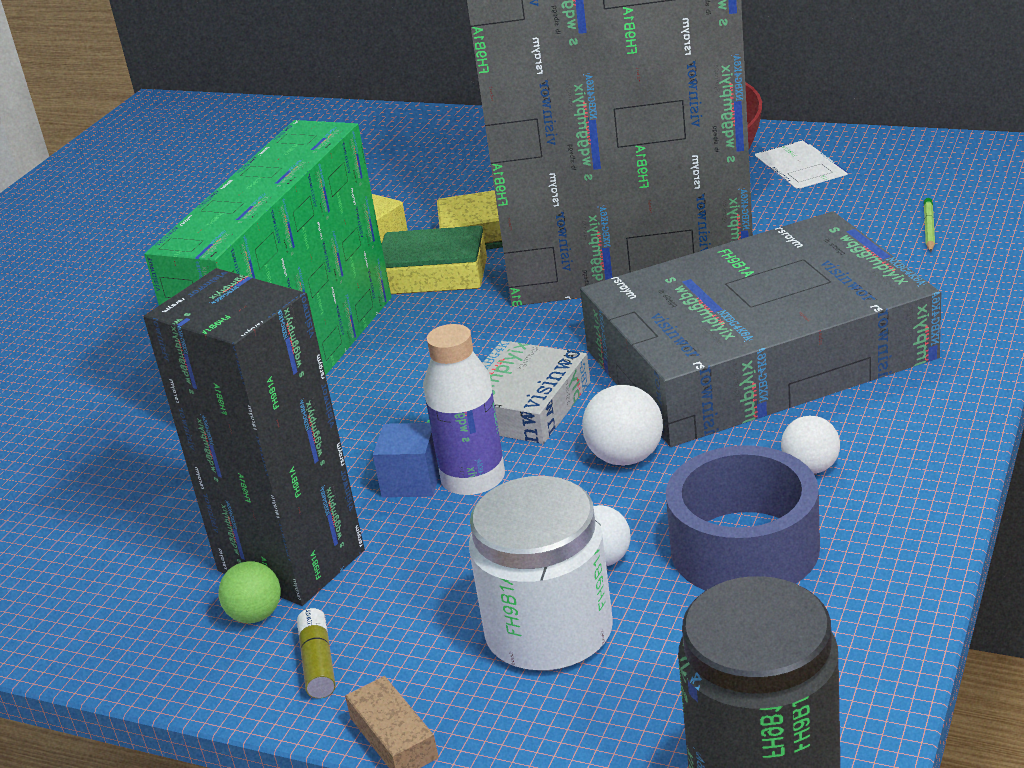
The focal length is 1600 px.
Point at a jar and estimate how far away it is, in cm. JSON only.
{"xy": [540, 573], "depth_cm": 92.7}
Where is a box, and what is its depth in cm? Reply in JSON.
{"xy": [534, 387], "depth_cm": 118.5}
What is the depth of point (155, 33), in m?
1.822
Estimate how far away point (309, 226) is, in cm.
123.9
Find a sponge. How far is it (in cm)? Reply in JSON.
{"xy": [435, 259], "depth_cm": 136.3}
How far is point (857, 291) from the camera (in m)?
1.182
